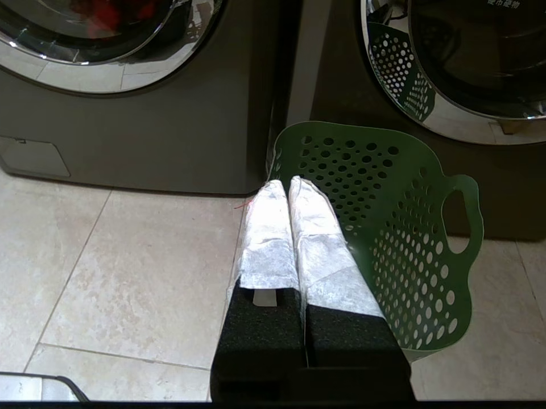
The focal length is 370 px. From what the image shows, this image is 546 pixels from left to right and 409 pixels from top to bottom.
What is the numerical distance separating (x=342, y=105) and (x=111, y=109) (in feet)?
1.48

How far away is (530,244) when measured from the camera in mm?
934

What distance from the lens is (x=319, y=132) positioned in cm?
66.3

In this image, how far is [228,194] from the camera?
926mm

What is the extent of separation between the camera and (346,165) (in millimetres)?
721

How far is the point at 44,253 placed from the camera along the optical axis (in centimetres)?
80.2

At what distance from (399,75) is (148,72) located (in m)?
0.42

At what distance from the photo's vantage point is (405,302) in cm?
65.3

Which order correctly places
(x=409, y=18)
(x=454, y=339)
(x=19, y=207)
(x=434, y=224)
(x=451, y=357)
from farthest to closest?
(x=19, y=207), (x=451, y=357), (x=434, y=224), (x=409, y=18), (x=454, y=339)

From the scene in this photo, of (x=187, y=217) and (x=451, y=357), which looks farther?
(x=187, y=217)

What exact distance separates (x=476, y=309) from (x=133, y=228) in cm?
79.4

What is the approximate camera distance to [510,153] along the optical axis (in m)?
0.69

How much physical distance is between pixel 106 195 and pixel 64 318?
0.32 meters

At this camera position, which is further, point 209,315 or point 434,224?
point 209,315

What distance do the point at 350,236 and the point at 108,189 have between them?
618 mm

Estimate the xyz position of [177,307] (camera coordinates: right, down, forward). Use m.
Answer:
(-0.199, 0.214, 0.759)

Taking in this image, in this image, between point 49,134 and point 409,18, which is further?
point 49,134

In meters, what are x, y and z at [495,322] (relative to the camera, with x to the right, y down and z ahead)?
(0.471, 0.251, 0.796)

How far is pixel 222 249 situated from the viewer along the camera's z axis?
2.799 ft

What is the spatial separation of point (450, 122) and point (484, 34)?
142 millimetres

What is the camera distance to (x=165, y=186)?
900 millimetres

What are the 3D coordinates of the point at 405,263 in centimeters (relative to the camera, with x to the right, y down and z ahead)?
(23.9, 10.8, 67.6)

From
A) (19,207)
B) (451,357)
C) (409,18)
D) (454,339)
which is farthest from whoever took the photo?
(19,207)
